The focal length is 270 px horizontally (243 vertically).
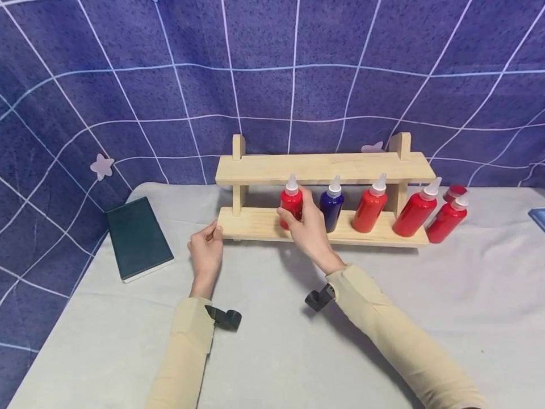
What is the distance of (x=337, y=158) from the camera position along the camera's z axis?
0.538 metres

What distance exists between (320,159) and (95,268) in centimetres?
51.7

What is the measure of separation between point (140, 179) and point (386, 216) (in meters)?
0.605

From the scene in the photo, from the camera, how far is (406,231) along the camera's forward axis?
0.503m

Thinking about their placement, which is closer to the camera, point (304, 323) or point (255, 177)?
point (304, 323)

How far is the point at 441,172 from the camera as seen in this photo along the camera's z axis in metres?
0.665

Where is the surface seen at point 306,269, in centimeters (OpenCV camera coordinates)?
(6.4, 13.7, 51.8)

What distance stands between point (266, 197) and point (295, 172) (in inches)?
5.45

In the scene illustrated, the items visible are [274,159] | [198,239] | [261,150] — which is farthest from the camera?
[261,150]

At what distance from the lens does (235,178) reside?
1.689 feet

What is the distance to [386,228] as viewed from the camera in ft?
1.721

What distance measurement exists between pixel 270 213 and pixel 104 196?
1.296ft

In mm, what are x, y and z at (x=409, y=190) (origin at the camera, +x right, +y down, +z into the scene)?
(261, -30, 540)

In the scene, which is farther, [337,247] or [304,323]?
[337,247]

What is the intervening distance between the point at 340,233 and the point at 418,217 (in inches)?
5.12

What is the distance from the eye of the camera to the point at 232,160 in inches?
21.37

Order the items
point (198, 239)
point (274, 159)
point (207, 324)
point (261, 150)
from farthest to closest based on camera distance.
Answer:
point (261, 150) → point (274, 159) → point (198, 239) → point (207, 324)

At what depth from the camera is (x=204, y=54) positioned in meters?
0.426

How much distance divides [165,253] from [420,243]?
0.483 meters

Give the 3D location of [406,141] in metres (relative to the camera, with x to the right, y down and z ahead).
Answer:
(0.249, -0.131, 0.526)

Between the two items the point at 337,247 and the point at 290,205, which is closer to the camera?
the point at 290,205

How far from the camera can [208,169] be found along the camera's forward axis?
0.663 meters

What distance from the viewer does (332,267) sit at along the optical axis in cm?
40.0
